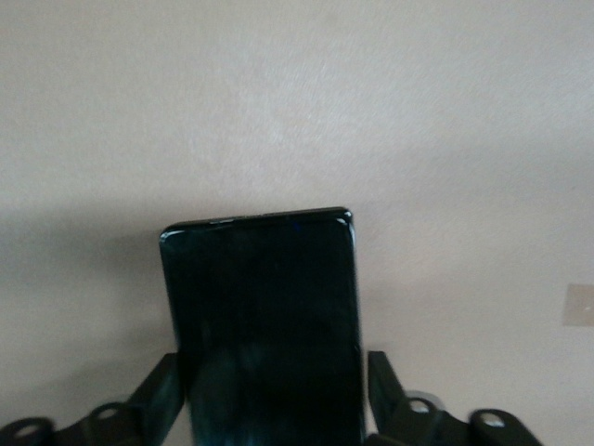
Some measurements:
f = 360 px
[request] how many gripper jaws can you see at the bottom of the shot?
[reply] there are two gripper jaws.
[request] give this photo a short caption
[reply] dark slab held against a plain backdrop
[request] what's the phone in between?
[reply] the two black gripper jaws
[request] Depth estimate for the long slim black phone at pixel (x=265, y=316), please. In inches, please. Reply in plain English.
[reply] From the viewpoint of this photo, the long slim black phone at pixel (x=265, y=316) is 5.4 inches away.
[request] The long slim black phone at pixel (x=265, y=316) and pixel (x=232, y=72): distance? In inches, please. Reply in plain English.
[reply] The distance separating the long slim black phone at pixel (x=265, y=316) and pixel (x=232, y=72) is roughly 3.8 inches.
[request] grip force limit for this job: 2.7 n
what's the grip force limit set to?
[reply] 2.7 n
